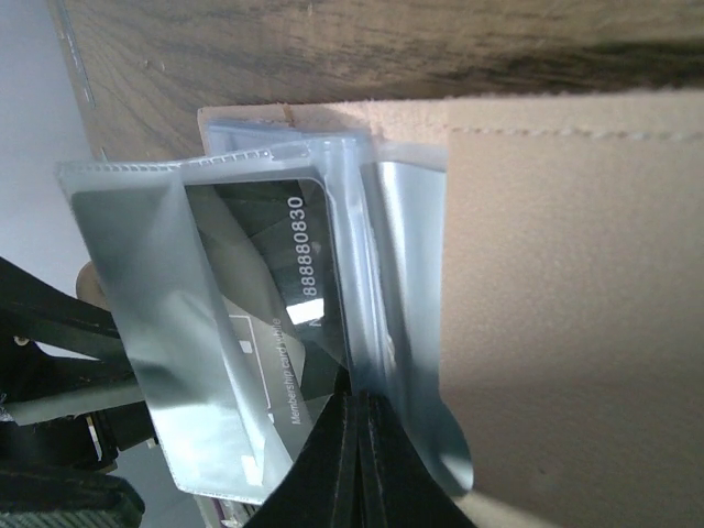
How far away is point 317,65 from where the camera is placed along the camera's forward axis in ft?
0.261

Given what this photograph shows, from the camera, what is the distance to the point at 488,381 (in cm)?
6.3

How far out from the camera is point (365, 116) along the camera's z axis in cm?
6.8

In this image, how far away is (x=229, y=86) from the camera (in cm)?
11.6

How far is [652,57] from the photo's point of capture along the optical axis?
0.038m

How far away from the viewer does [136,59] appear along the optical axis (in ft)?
0.630

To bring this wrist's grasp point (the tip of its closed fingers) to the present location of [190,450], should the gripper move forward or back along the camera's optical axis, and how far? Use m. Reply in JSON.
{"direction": "forward", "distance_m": 0.018}

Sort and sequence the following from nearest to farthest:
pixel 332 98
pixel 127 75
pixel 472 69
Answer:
pixel 472 69 → pixel 332 98 → pixel 127 75

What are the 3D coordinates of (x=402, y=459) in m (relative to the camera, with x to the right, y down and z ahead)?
(0.008, 0.029, 0.064)

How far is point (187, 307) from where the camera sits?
95 mm

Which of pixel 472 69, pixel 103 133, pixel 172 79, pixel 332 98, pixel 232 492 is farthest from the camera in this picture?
pixel 103 133

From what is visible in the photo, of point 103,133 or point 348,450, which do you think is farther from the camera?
point 103,133

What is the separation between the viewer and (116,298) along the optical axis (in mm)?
93

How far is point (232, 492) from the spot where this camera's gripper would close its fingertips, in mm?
48

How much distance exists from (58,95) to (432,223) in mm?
596

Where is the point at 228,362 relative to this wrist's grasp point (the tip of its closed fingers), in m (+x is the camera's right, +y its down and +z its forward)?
(-0.030, -0.012, 0.004)

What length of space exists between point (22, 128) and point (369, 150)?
23.29 inches

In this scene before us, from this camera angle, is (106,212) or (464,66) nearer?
(464,66)

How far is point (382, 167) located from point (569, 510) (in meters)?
0.057

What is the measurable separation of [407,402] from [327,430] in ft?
0.057

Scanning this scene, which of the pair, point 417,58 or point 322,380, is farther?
point 322,380

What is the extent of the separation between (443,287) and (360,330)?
0.024m

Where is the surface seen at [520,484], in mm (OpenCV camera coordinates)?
(26, 34, 65)

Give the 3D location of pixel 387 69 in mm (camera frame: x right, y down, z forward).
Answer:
(6, -30, 65)

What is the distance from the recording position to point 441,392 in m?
0.072

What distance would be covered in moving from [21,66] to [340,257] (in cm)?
57.7

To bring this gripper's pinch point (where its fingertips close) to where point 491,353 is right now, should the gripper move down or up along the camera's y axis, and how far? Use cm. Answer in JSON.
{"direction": "up", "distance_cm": 2.2}
